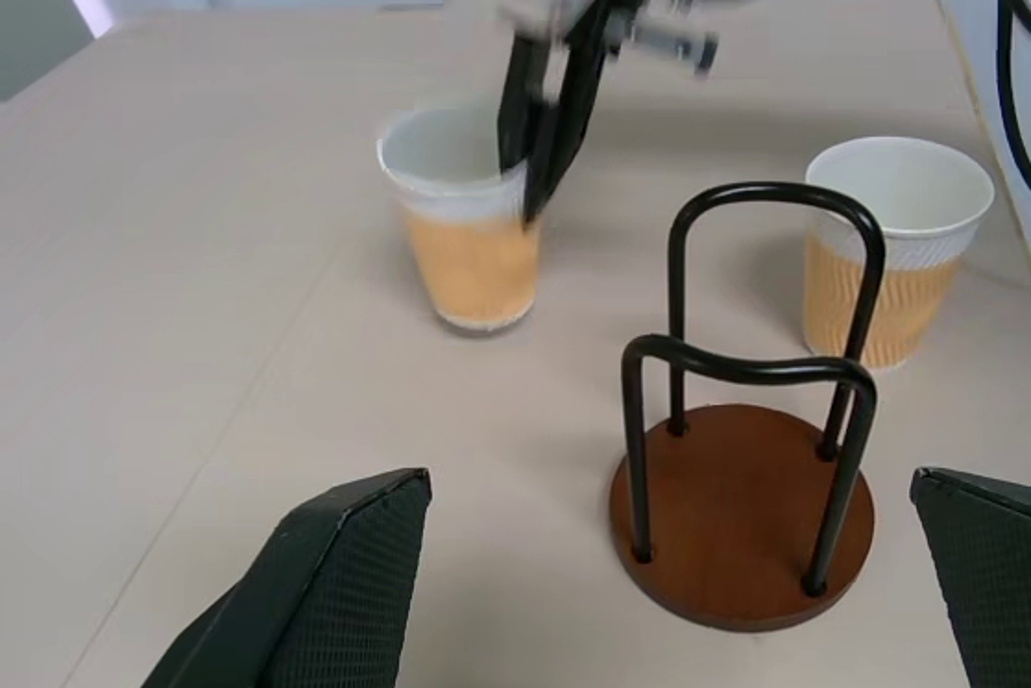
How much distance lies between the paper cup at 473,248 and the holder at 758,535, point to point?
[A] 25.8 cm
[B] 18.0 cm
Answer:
[B] 18.0 cm
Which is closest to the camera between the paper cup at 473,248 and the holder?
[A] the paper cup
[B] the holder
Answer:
[B] the holder
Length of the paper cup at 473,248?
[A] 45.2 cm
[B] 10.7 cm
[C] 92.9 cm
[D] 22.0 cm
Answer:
[B] 10.7 cm
